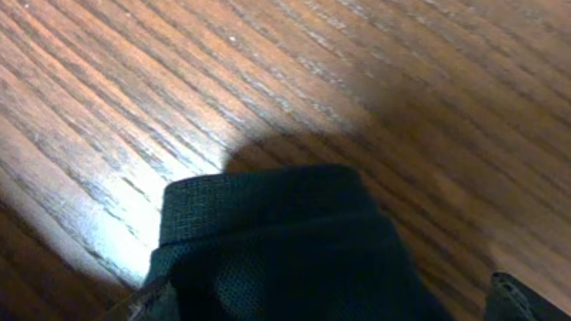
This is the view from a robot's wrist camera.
Question: How far into the scene is the spot at pixel column 207, row 46, counting from the camera (millimeters)?
Answer: 129

Question: What depth would a depth sensor at the camera report for the spot at pixel column 491, row 64 (millimeters)?
Answer: 114

Question: How long would a straight line from the spot at pixel column 507, row 104 to the spot at pixel column 491, row 64 be (millimeters)?
Answer: 11

Question: What distance separates the spot at pixel column 134, row 22 from the camera (millimeters)?
Answer: 132

Question: what depth is the spot at pixel column 248, row 22 at
In millimeters, please.
Answer: 126

